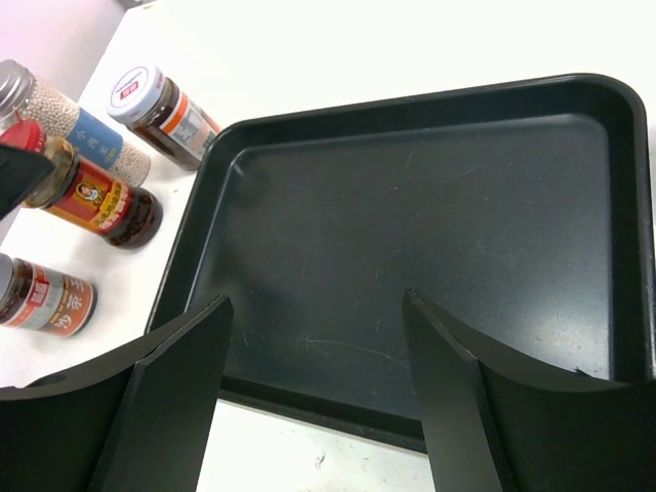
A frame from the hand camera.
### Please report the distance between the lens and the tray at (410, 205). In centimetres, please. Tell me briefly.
Seen from the camera, the tray at (410, 205) lies at a depth of 29.8 centimetres.

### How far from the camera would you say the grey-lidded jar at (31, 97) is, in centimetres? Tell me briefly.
The z-distance from the camera to the grey-lidded jar at (31, 97) is 35.1 centimetres.

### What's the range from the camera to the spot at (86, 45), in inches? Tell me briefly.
In this image, the depth of the spot at (86, 45) is roughly 26.9 inches.

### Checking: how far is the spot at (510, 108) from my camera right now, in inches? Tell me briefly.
The spot at (510, 108) sits 11.1 inches from the camera.

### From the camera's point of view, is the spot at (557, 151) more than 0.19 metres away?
Yes.

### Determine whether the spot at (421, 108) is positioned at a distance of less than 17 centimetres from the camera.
No.

